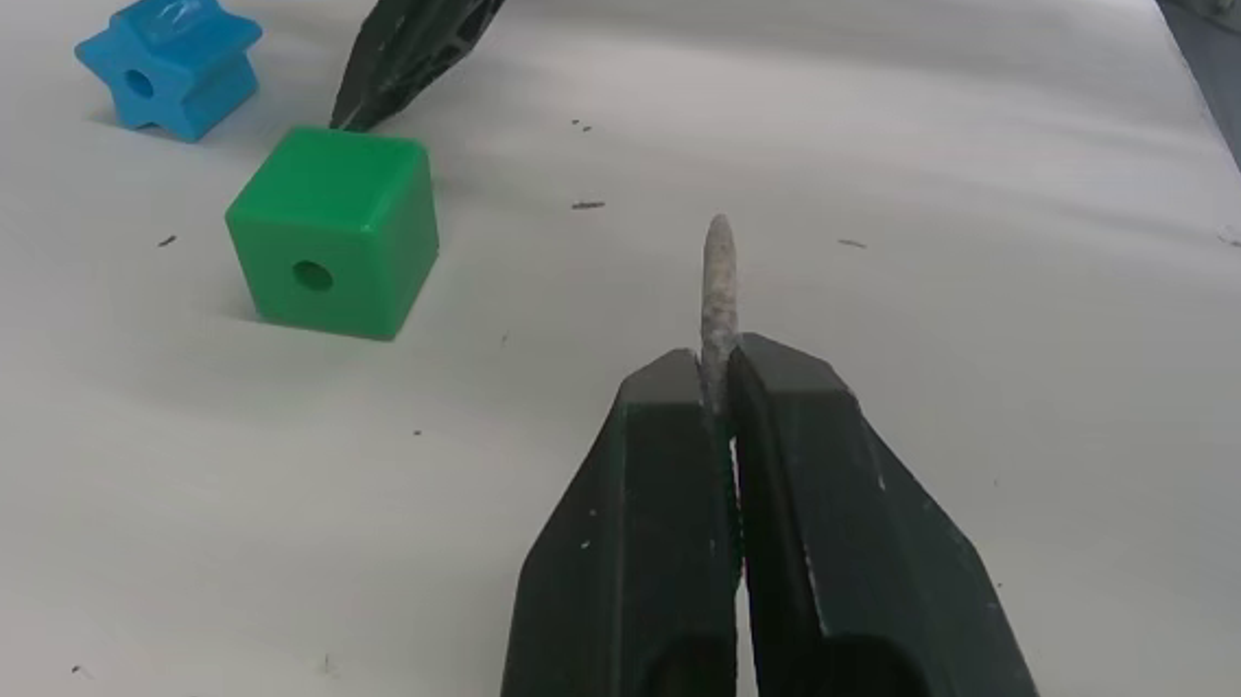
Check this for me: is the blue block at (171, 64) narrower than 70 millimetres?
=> Yes
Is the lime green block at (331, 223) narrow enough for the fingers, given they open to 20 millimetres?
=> No
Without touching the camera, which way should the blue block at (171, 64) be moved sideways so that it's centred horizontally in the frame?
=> Right
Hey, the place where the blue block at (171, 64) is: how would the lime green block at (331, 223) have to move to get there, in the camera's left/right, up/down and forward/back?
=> 56 millimetres left / 42 millimetres up / 50 millimetres forward
